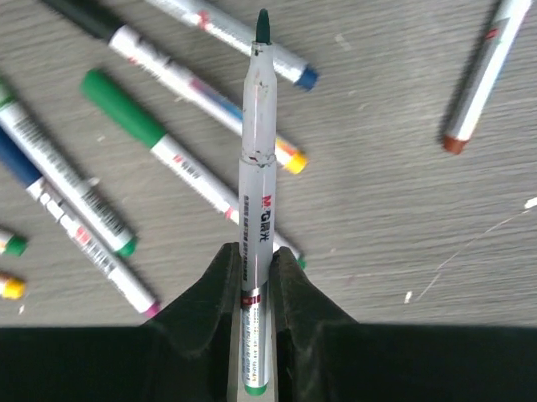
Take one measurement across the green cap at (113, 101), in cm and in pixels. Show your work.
Actual span ≈ 4.1 cm
Edges: (85, 75), (156, 141)
Apparent span = sqrt((156 - 85)^2 + (141 - 75)^2) = 97 px
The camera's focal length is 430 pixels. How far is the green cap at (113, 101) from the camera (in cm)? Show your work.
Distance = focal length * actual span / apparent span = 430 * 4.1 / 97 = 18.2 cm
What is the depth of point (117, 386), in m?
0.035
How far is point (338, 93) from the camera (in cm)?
19.4
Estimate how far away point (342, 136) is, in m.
0.204
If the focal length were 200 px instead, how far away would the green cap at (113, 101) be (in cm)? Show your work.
Distance = focal length * actual span / apparent span = 200 * 4.1 / 97 = 8.5 cm
